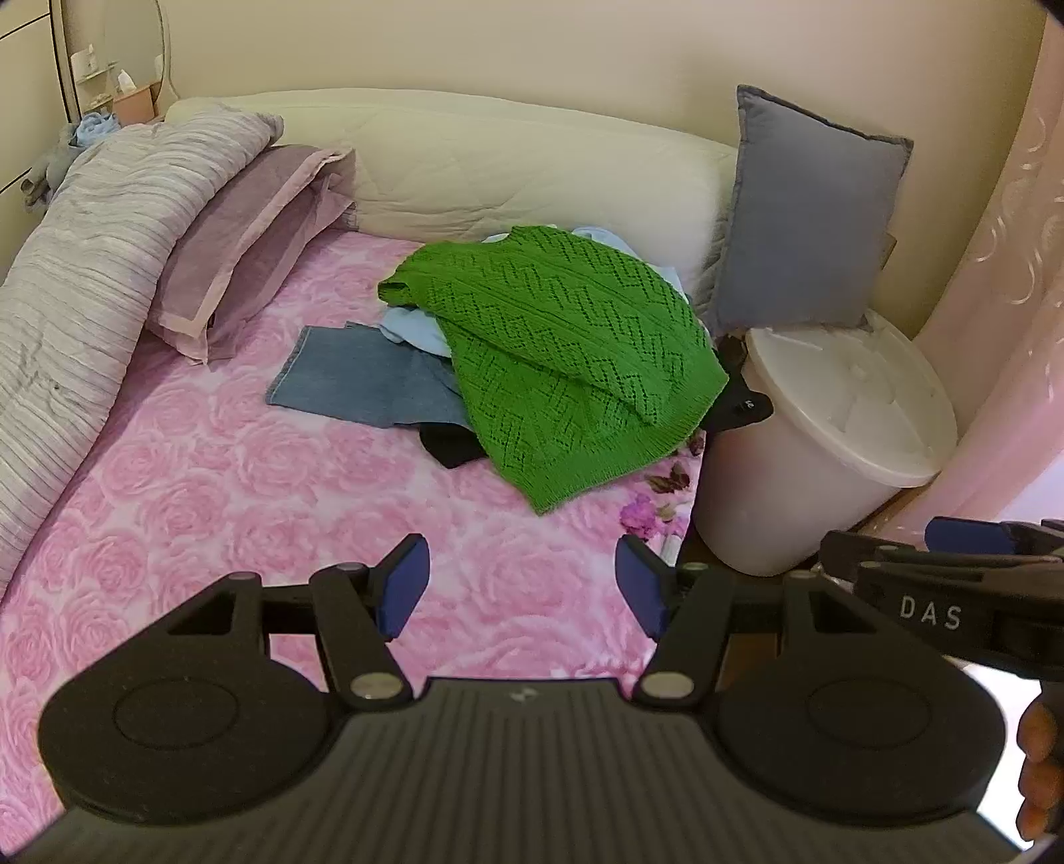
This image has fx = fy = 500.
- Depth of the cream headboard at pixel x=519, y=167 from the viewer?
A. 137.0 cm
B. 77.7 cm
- B
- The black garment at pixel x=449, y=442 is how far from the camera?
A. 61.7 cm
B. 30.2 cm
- A
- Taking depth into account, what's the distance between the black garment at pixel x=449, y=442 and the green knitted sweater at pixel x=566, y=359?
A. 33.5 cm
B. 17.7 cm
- B
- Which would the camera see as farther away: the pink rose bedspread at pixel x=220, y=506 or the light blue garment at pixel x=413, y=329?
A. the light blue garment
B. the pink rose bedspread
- A
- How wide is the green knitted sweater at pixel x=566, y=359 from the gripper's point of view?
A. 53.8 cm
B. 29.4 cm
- B
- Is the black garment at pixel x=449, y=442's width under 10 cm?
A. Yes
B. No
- A
